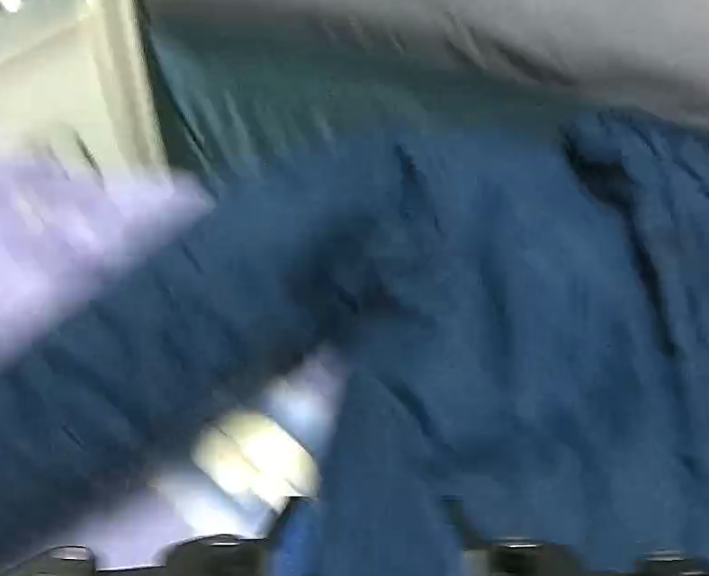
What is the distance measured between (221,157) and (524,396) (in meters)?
0.99

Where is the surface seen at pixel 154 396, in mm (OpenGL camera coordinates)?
(-118, -62, -379)

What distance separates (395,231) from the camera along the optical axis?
17.96 inches

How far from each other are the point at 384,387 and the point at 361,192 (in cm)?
16.6

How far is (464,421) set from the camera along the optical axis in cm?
37.0

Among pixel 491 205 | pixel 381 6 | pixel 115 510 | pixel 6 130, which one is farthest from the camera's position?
pixel 381 6

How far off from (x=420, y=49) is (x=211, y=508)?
76.5 centimetres

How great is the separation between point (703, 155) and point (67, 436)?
0.59 meters

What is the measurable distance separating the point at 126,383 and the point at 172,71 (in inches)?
37.49

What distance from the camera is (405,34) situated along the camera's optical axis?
3.081 feet

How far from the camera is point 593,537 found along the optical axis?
0.35 metres

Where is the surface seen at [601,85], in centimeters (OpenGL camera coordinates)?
(33.1, 27.8, -83.6)

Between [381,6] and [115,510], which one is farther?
[381,6]

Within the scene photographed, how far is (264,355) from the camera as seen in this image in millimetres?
412

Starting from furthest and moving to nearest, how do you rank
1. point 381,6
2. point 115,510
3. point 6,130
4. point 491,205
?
point 381,6 > point 6,130 > point 491,205 > point 115,510

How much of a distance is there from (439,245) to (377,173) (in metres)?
0.10

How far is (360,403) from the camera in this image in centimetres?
38.4

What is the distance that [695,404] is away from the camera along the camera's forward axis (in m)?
0.41

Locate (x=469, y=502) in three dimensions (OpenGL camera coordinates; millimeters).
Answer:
(62, -116, -347)

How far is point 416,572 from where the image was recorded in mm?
314

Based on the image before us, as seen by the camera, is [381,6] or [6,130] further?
[381,6]

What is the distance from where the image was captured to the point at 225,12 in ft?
3.45
